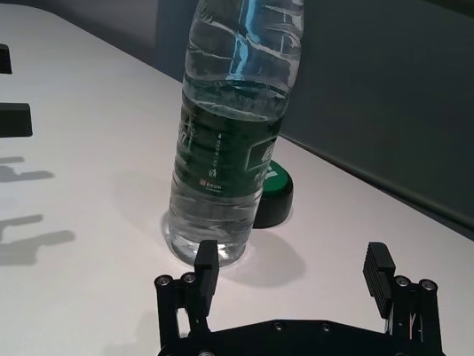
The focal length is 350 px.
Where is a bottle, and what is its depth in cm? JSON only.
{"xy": [246, 33], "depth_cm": 17.1}
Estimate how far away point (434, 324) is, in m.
0.127
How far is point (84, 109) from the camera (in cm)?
40.1
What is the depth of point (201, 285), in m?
0.143
